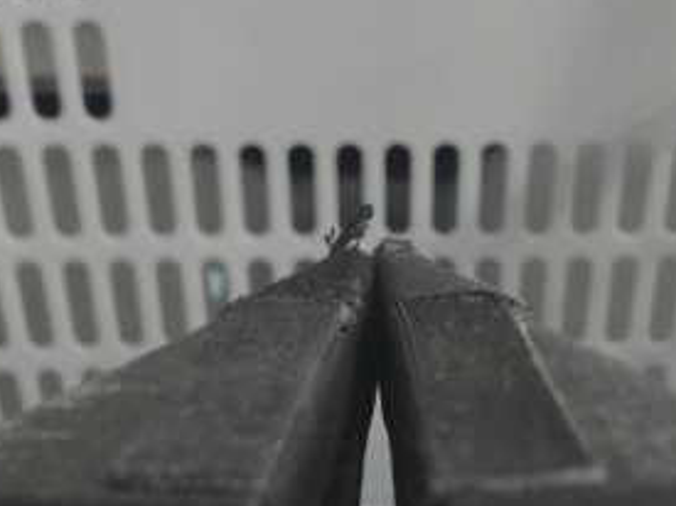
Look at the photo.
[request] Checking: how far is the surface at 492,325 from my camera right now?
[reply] About 12.6 centimetres
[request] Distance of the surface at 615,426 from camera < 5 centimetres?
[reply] No
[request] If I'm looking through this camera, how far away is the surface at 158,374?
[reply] About 11.6 centimetres
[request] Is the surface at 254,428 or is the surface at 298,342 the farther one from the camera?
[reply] The surface at 298,342
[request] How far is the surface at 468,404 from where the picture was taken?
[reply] About 9.9 centimetres
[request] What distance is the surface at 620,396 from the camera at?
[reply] About 10.6 centimetres
